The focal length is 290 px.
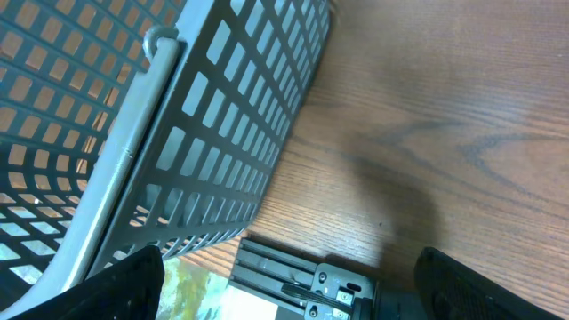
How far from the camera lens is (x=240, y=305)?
1.209ft

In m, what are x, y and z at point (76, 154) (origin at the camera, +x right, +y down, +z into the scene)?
(-0.265, -0.008, 0.360)

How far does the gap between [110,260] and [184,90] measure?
83mm

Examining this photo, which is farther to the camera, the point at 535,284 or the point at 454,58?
the point at 454,58

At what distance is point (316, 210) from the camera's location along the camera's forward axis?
37.2 cm

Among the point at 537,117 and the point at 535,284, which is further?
the point at 537,117

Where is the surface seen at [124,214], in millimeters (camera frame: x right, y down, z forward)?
(-69, 23, 122)

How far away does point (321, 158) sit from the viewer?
0.385 meters

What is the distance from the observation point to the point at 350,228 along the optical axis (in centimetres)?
35.4

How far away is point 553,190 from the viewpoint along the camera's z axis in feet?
0.995

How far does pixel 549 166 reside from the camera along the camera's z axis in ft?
1.014

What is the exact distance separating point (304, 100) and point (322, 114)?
34 mm

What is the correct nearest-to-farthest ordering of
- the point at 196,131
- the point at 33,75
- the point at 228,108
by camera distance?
the point at 196,131, the point at 228,108, the point at 33,75

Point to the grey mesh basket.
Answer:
(222, 116)

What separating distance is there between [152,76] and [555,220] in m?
0.391

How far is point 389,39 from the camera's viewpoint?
397mm

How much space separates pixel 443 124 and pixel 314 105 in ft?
0.543

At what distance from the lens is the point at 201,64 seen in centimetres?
14.6
